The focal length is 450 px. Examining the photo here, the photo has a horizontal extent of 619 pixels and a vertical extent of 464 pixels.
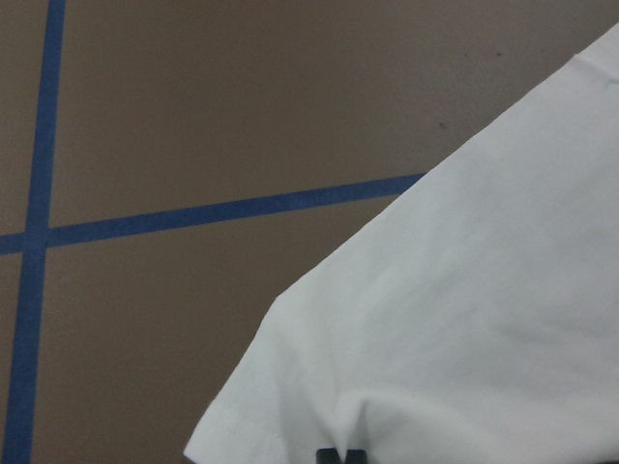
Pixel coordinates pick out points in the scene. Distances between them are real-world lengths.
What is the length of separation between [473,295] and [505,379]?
36 millimetres

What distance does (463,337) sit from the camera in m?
0.188

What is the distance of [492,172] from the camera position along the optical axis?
22.9 centimetres

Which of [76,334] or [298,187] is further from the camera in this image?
[298,187]

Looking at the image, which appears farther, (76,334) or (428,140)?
(428,140)

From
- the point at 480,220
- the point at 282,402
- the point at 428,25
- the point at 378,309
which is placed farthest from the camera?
the point at 428,25

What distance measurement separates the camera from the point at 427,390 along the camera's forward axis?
0.176 meters

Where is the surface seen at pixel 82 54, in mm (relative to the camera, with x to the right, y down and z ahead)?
(-129, -103, 255)

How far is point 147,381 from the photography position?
0.177 meters

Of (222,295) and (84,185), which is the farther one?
(84,185)

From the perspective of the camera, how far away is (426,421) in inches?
6.59

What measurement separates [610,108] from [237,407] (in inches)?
10.00

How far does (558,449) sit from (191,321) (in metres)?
0.151

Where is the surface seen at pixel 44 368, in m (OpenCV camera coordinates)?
(-0.105, 0.053, 0.177)

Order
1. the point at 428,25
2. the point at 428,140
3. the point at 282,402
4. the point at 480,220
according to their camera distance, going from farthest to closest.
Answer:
the point at 428,25 > the point at 428,140 > the point at 480,220 > the point at 282,402

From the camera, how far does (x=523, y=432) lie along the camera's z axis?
170 millimetres

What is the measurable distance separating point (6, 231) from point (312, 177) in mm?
143

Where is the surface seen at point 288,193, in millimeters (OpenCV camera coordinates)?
(-10, -20, 219)

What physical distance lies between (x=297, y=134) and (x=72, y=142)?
114 mm

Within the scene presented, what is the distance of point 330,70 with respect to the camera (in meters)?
0.258

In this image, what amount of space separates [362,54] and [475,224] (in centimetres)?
12.3

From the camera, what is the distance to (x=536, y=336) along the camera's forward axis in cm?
18.9

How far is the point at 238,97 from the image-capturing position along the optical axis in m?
0.246
